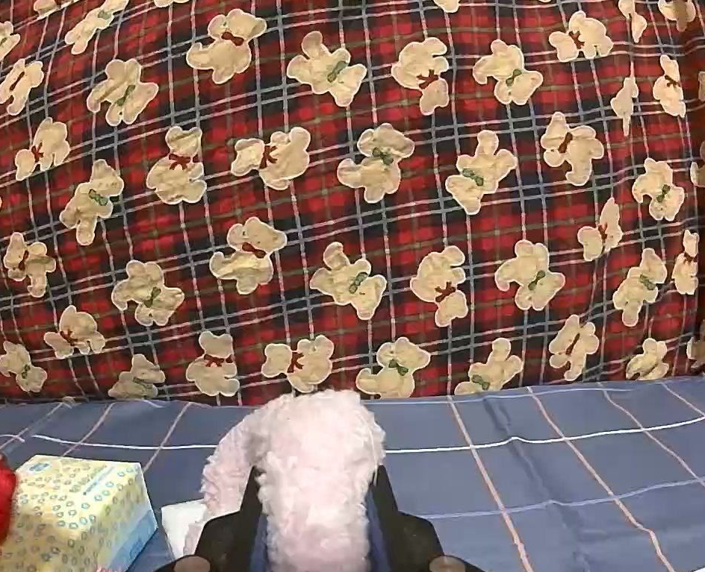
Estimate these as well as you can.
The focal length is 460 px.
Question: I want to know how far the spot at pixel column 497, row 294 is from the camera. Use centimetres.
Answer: Estimated at 45.5 cm.

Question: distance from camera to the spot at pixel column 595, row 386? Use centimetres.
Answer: I'd estimate 45.3 cm.

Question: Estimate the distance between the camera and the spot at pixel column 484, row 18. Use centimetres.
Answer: I'd estimate 40.5 cm.

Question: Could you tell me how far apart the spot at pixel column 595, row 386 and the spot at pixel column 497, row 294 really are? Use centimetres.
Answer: About 15.8 cm, straight-line.

